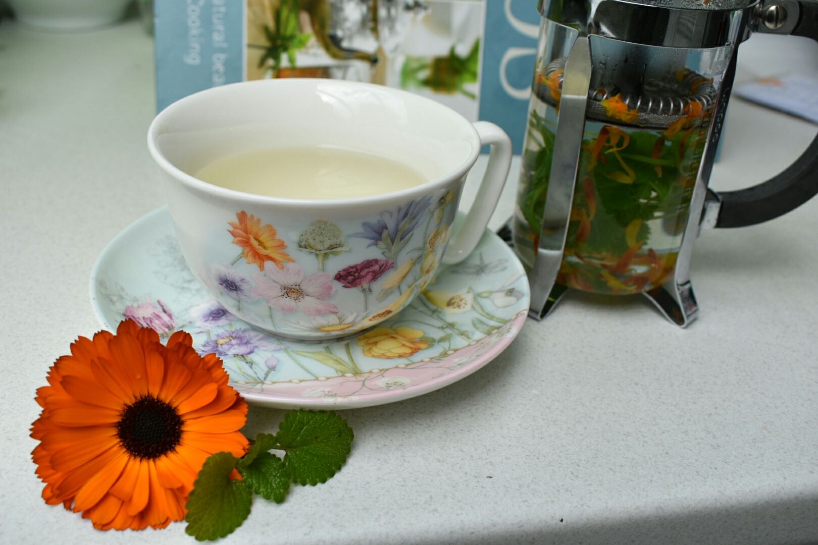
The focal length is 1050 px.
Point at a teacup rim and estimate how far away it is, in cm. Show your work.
Position in the image: (312, 203)
Edges: (150, 149), (478, 154)
Size in the image = √((478 − 150)² + (154 − 149)²) = 328 px
True size ≈ 10.0 cm
Distance from the camera = focal length × true size / size in the image = 1050 × 10.0 / 328 = 32.0 cm
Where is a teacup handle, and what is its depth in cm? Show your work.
Position in the image: (483, 193)
Edges: (459, 261), (503, 130)
Size in the image = √((503 − 459)² + (261 − 130)²) = 138 px
True size ≈ 5.1 cm
Distance from the camera = focal length × true size / size in the image = 1050 × 5.1 / 138 = 38.8 cm
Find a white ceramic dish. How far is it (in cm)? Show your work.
Position in the image: (336, 364)
Edges: (91, 298), (510, 341)
Size in the image = √((510 − 91)² + (341 − 298)²) = 421 px
True size ≈ 14.7 cm
Distance from the camera = focal length × true size / size in the image = 1050 × 14.7 / 421 = 36.7 cm
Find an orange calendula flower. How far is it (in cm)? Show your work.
Position in the image: (133, 427)
Edges: (43, 497), (219, 360)
Size in the image = √((219 − 43)² + (497 − 360)²) = 223 px
True size ≈ 6.5 cm
Distance from the camera = focal length × true size / size in the image = 1050 × 6.5 / 223 = 30.6 cm
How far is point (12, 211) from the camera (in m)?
0.46
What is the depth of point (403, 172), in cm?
38.6
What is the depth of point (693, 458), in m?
0.34
